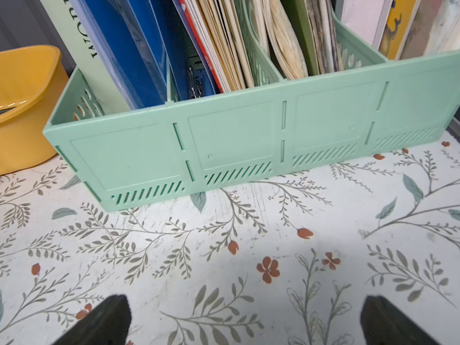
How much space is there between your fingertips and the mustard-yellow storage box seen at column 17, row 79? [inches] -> 17.7 inches.
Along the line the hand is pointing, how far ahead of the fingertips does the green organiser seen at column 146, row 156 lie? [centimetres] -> 11.9 centimetres.
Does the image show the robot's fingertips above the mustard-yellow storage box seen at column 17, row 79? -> No.
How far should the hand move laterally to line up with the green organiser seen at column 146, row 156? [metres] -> Left: 0.083 metres.
